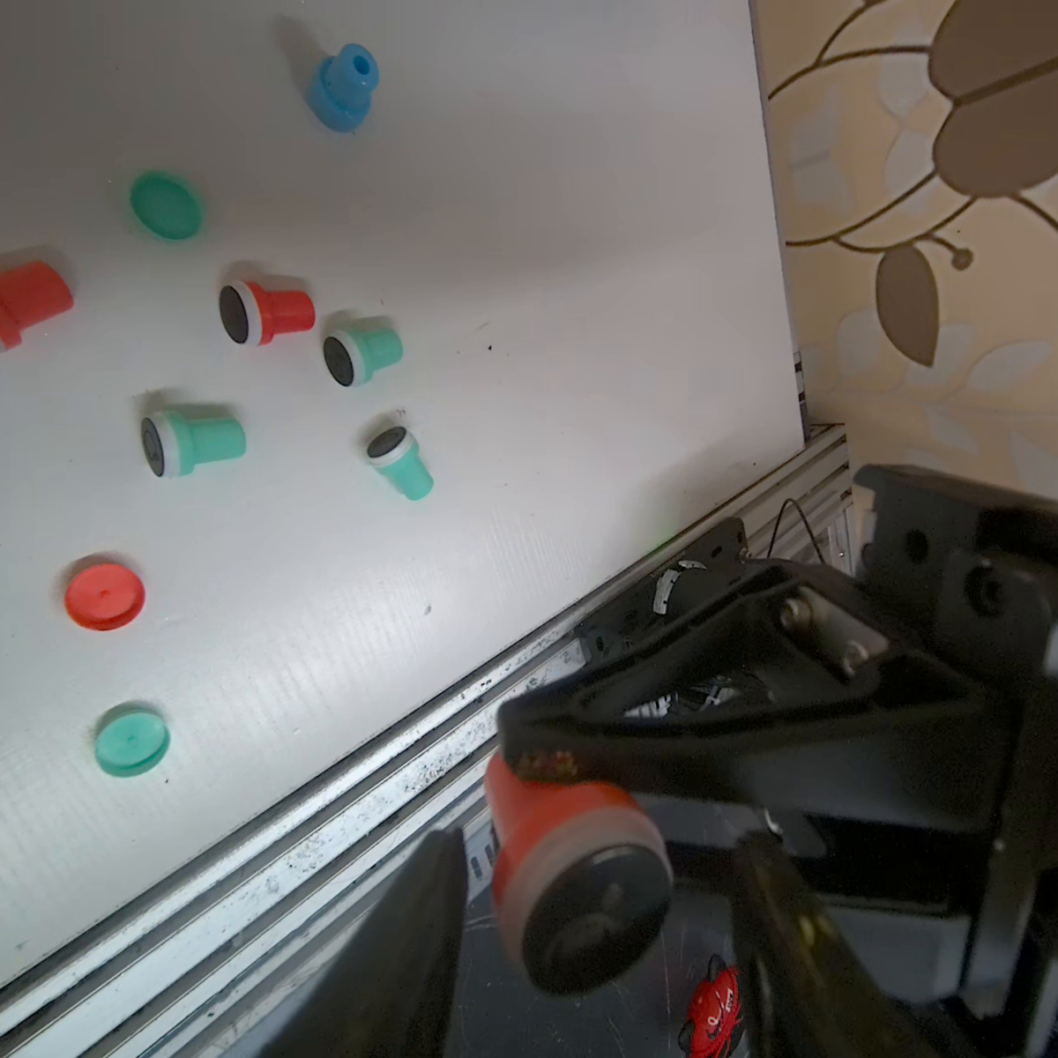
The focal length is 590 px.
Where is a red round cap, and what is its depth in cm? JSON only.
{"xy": [106, 589], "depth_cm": 25.1}
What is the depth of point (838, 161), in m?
0.57
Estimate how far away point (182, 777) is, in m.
0.28
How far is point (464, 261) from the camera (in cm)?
34.5
